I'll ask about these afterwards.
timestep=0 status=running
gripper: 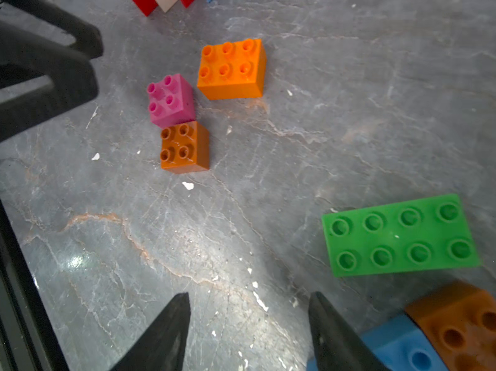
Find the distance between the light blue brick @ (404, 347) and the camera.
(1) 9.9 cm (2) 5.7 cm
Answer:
1
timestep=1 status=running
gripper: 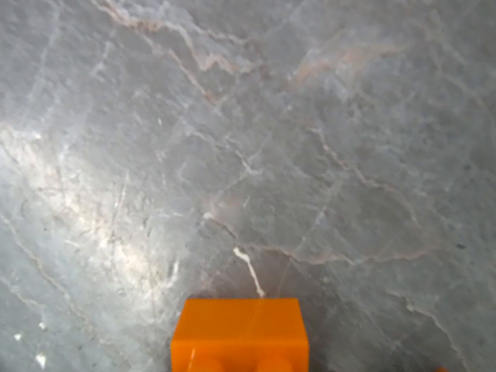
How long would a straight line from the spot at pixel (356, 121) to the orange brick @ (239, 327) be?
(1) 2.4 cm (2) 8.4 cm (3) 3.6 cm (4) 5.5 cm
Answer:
4
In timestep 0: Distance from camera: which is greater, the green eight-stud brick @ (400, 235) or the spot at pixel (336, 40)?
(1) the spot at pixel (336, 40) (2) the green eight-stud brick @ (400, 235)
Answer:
1
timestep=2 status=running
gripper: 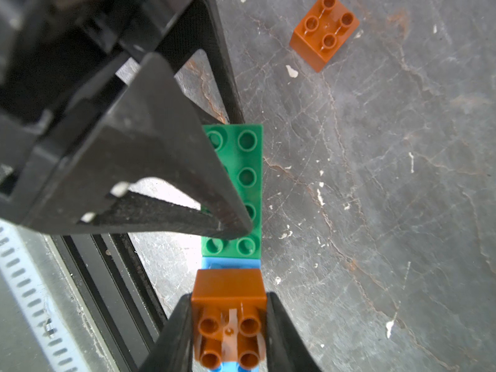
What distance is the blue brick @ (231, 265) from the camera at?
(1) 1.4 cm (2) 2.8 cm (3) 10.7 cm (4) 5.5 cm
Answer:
3
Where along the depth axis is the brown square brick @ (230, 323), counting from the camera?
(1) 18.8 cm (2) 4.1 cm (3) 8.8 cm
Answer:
3
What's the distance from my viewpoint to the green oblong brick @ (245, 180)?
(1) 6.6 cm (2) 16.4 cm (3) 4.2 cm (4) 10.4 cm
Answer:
4
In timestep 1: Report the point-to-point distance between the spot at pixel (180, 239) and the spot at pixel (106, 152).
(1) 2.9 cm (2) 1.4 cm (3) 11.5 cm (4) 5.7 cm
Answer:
1
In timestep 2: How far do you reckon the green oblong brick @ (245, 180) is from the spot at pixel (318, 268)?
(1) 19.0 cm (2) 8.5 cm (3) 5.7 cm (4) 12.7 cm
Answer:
4
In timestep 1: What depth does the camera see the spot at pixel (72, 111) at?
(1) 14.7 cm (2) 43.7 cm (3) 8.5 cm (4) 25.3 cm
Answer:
3
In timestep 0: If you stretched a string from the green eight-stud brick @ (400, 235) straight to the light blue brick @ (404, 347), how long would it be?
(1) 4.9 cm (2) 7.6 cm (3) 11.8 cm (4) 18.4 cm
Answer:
1
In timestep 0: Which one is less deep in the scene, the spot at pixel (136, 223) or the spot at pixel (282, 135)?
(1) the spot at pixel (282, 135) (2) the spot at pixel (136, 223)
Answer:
1
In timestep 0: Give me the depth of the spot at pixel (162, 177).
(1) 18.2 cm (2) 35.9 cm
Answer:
1
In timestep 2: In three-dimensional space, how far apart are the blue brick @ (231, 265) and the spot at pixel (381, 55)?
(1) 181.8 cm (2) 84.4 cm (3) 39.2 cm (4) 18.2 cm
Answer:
4
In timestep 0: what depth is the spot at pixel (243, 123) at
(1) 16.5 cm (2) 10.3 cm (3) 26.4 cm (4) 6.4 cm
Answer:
1
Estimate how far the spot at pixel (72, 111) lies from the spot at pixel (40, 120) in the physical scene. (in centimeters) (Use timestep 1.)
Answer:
0.9 cm
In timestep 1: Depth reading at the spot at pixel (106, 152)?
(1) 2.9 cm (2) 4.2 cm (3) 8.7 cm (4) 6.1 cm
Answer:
3
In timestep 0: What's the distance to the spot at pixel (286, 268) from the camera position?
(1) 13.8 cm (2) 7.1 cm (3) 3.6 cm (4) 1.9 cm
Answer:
1
